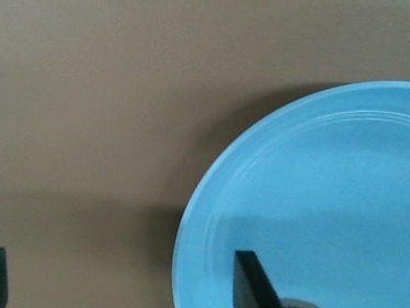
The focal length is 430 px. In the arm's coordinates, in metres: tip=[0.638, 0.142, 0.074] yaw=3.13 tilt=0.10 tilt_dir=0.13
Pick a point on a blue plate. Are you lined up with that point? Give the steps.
Blue plate: at (345, 206)
Going straight down, the gripper lands at: (144, 198)
Offset right in the image ≈ 0.108 m
Offset up in the image ≈ -0.002 m
Image right, in the arm's axes = (cos(yaw), sin(yaw)) = (cos(3.13), sin(3.13)) = (-1.000, 0.012)
Image up, in the arm's axes = (-sin(yaw), cos(yaw)) = (-0.012, -1.000)
Move = offset right · image right + offset up · image up = 0.108 · (-1.000, 0.012) + (-0.002) · (-0.012, -1.000) = (-0.108, 0.003) m
Target = tip + move = (0.638, 0.142) + (-0.108, 0.003) = (0.530, 0.145) m
Distance to move = √((-0.108)² + 0.003²) = 0.108 m
Lined up (within 0.02 m)? 0.108 ≥ 0.02, so no
